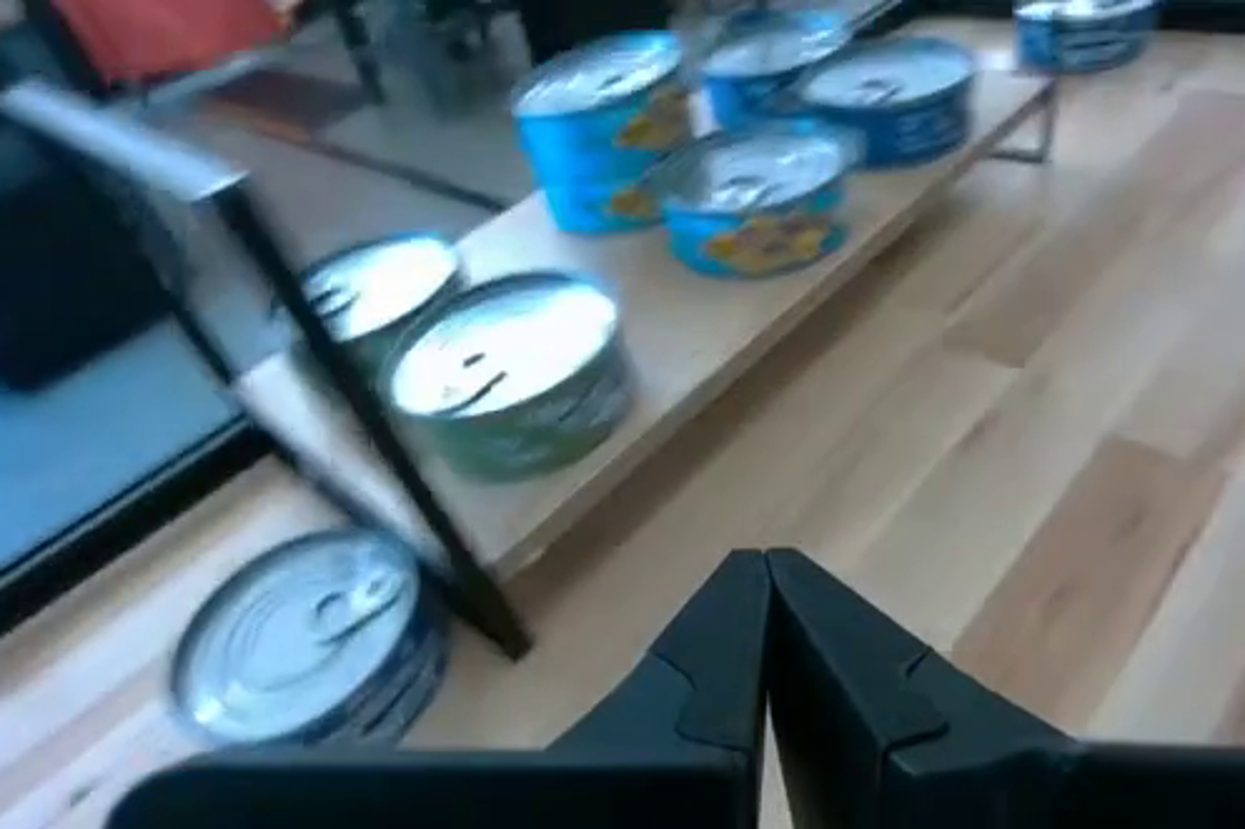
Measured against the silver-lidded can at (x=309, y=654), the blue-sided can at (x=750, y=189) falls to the right in the image.
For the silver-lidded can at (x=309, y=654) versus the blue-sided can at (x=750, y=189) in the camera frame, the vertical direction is down.
